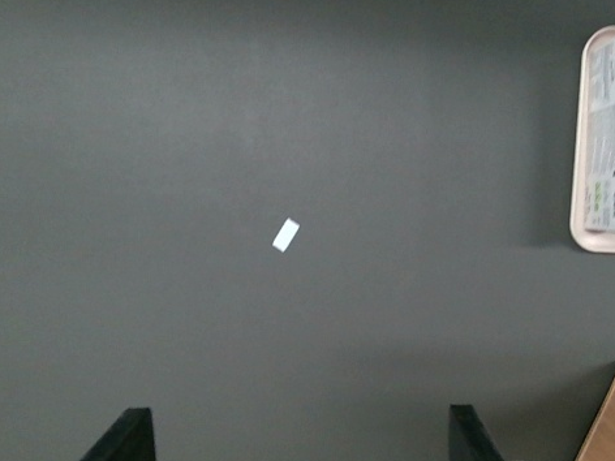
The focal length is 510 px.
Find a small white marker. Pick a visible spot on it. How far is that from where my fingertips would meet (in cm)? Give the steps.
Where the fingertips would meet: pixel (297, 409), depth ≈ 16.3 cm
Small white marker: pixel (286, 237), depth ≈ 62.0 cm
Ahead = object depth − fingertip depth = 62.0 − 16.3 = 45.7 cm
Right of the fingertips ≈ -4.7 cm
Down from the fingertips ≈ -6.5 cm
Straight-line distance = √(ahead² + right² + down²) = √(45.7² + (-4.7)² + (-6.5)²) = 46.4 cm
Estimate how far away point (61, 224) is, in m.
0.620
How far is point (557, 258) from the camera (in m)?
0.620
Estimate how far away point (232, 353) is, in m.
0.633
